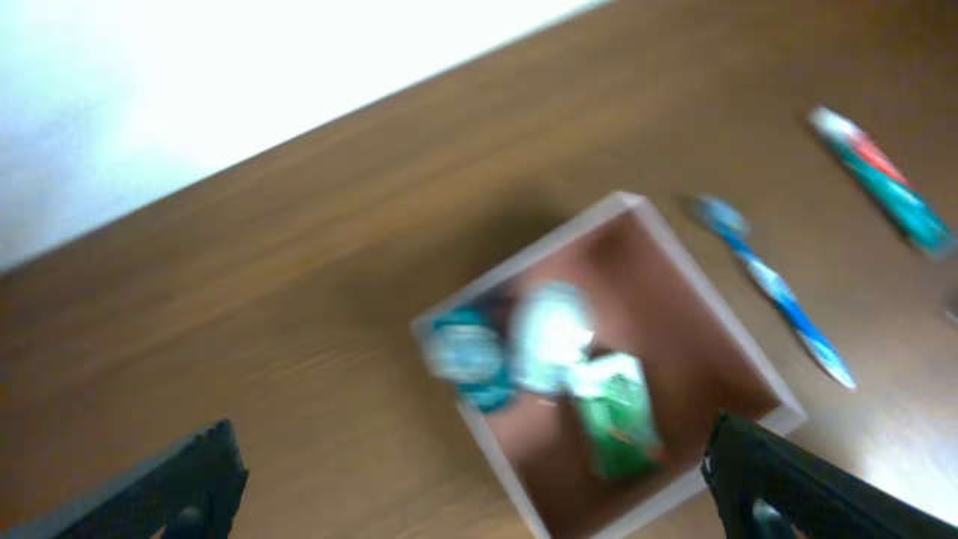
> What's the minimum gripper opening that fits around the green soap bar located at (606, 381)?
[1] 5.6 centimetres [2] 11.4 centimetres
1
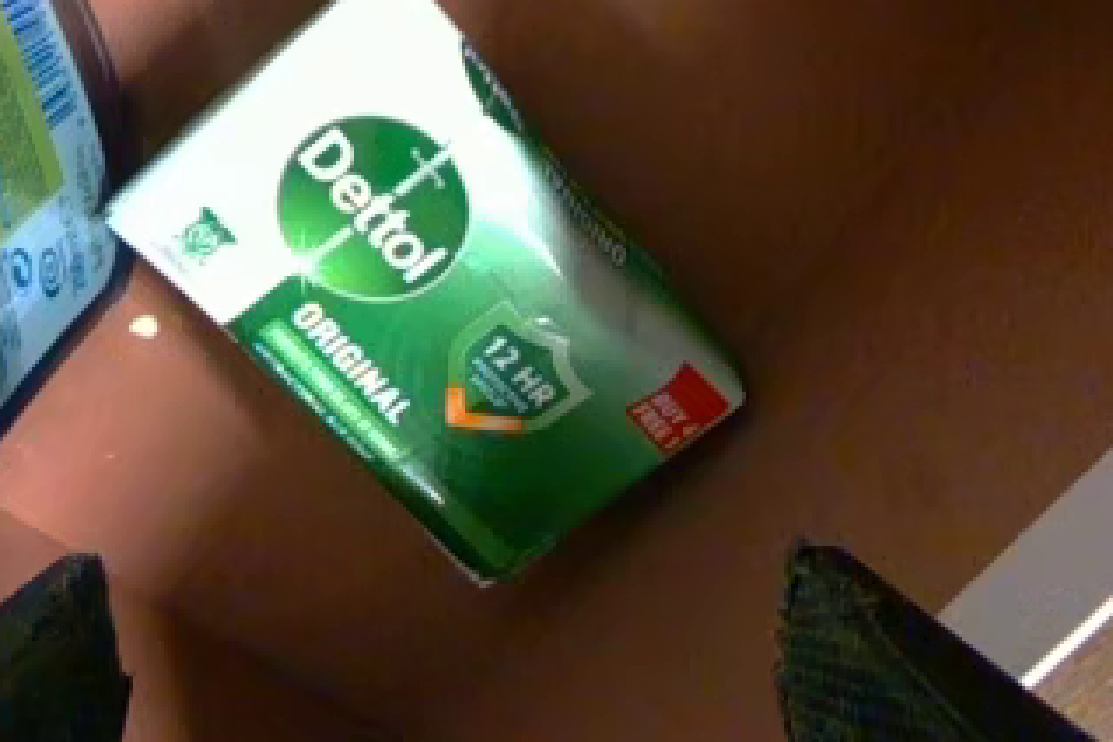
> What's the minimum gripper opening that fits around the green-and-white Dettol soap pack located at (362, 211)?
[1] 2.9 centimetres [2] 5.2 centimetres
2
